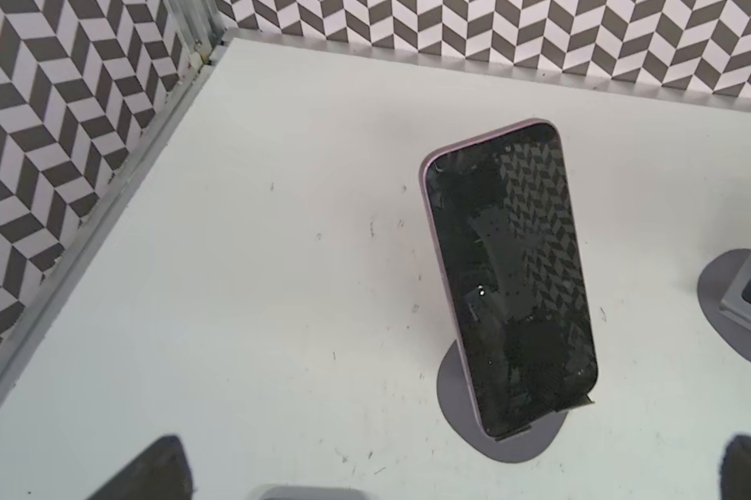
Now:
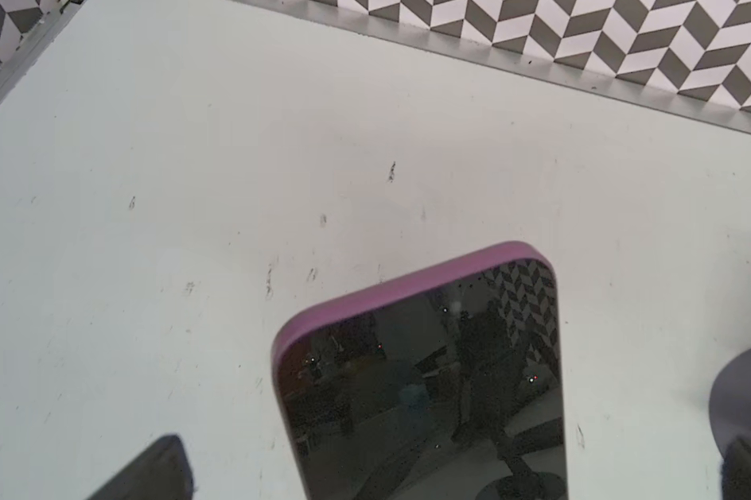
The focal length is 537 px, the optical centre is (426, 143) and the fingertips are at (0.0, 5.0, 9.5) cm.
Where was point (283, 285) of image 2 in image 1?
[382, 231]
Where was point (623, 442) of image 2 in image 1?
[634, 316]
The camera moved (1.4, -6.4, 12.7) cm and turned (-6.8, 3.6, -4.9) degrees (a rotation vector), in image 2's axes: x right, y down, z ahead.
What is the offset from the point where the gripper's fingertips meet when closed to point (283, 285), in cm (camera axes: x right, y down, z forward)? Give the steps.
In image 1: (382, 231)
Lens distortion: small
Corrected for the turn = (382, 231) rotated by (6.8, -3.6, 4.9) degrees = (344, 161)
Disparity in y = 161 − 285 = -124 px
Pixels from centre = 161 − 143 = 18 px
Depth = (focal length × move down − pixels from centre × move ahead) ÷ disparity = (537 × (-6.4) − 18 × 12.7) ÷ (-124) = (-3436.8 − 228.6) ÷ (-124) = -3665.4 ÷ (-124) = 29.6 cm
Right of the camera ≈ -7.9 cm
Down from the camera ≈ 7.4 cm
Offset = (right, down, depth) − fingertips = (-7.9, 7.4, 29.6) − (0.0, 5.0, 9.5) = (-7.9, 2.4, 20.1) cm
Would the fingertips close on that exact spot? no
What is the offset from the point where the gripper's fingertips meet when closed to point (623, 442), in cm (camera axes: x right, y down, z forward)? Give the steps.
In image 1: (634, 316)
Lens distortion: small
Corrected for the turn = (634, 316) rotated by (6.8, -3.6, 4.9) degrees = (578, 260)
Disparity in y = 260 − 442 = -182 px
Pixels from centre = 260 − 143 = 117 px
Depth = (focal length × move down − pixels from centre × move ahead) ÷ disparity = (537 × (-6.4) − 117 × 12.7) ÷ (-182) = (-3436.8 − 1485.9) ÷ (-182) = -4922.7 ÷ (-182) = 27.0 cm
Right of the camera ≈ 9.8 cm
Down from the camera ≈ 14.0 cm
Offset = (right, down, depth) − fingertips = (9.8, 14.0, 27.0) − (0.0, 5.0, 9.5) = (9.8, 9.0, 17.5) cm
Would the fingertips close on that exact spot? no
